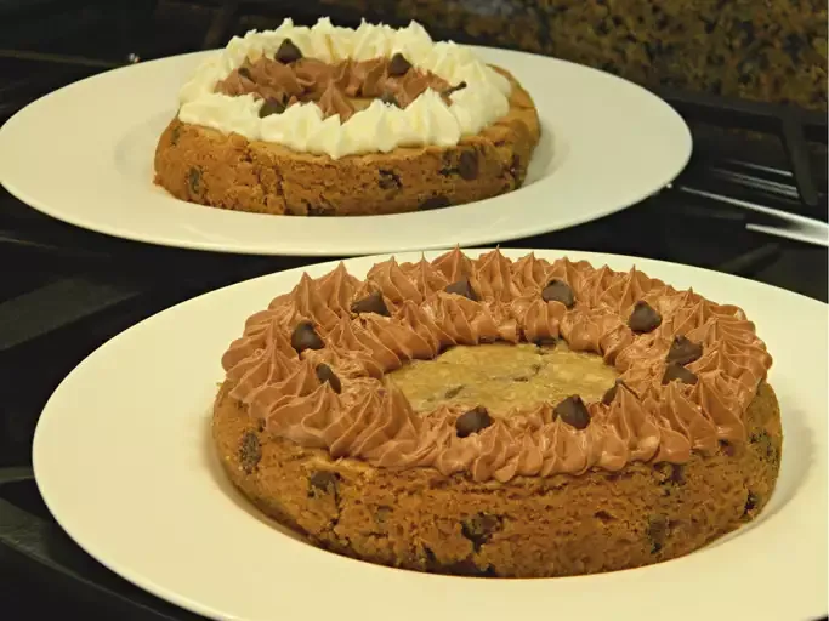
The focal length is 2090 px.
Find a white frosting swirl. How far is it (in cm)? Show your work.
Location: (368, 120)
Endpoints: (179, 93), (509, 93)
Span in pixels = 509 − 179 = 330 px
Real span ≈ 14.7 cm
Distance from the camera = focal length × real span ÷ span in pixels = 2090 × 14.7 ÷ 330 = 93.1 cm
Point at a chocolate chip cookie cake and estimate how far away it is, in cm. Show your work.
Location: (499, 415)
Endpoints: (217, 405), (781, 429)
Span in pixels = √((781 − 217)² + (429 − 405)²) = 565 px
Real span ≈ 17.5 cm
Distance from the camera = focal length × real span ÷ span in pixels = 2090 × 17.5 ÷ 565 = 64.7 cm
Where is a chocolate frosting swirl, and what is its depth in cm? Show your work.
Location: (475, 323)
Endpoints: (222, 362), (766, 371)
Span in pixels = √((766 − 222)² + (371 − 362)²) = 544 px
Real span ≈ 17.5 cm
Distance from the camera = focal length × real span ÷ span in pixels = 2090 × 17.5 ÷ 544 = 67.2 cm
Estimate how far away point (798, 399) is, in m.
0.706
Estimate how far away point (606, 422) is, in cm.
63.8
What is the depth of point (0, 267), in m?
0.853
